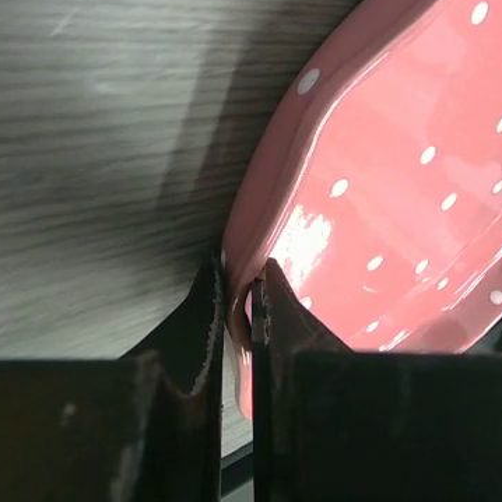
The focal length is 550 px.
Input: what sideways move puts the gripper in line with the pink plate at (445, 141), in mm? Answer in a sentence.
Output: It comes to 66 mm right.
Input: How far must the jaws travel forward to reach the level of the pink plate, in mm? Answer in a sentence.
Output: That'd be 46 mm.
